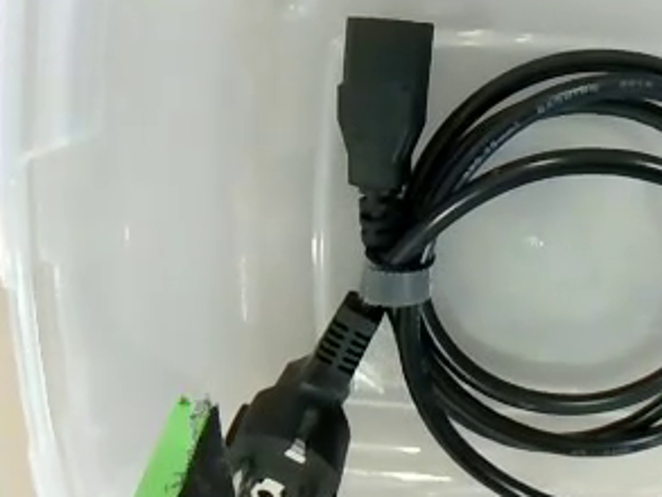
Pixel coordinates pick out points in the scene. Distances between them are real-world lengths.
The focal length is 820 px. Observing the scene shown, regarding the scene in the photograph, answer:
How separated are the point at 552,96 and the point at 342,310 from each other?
0.082 metres

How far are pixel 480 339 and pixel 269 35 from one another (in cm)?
11.2

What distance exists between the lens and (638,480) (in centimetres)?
27.6

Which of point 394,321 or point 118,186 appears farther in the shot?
point 394,321

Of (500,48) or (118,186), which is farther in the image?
(500,48)

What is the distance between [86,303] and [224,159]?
0.076 metres

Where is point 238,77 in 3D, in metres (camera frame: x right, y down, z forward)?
(-0.027, -0.047, 0.227)

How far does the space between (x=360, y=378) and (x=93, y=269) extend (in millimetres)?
112

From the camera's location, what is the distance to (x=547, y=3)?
0.710 feet

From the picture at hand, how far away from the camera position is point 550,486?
0.917ft

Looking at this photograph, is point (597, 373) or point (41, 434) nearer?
point (41, 434)

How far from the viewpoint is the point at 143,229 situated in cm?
19.6

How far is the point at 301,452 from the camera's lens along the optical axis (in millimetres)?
223

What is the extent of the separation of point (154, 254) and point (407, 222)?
0.067 metres

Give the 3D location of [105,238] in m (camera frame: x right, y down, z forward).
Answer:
(-0.050, -0.002, 0.175)

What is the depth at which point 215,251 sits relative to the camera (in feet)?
0.776

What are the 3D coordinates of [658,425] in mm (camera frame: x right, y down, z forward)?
(101, 57, 238)

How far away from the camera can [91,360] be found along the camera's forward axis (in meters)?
0.173

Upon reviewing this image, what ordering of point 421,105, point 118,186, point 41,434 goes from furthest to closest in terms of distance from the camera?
point 421,105 > point 118,186 > point 41,434

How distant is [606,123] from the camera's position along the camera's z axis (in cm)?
22.6

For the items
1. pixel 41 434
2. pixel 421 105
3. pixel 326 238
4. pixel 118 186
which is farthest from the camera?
pixel 326 238

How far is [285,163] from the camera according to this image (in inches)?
9.36

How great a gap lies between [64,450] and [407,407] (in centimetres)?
12.8
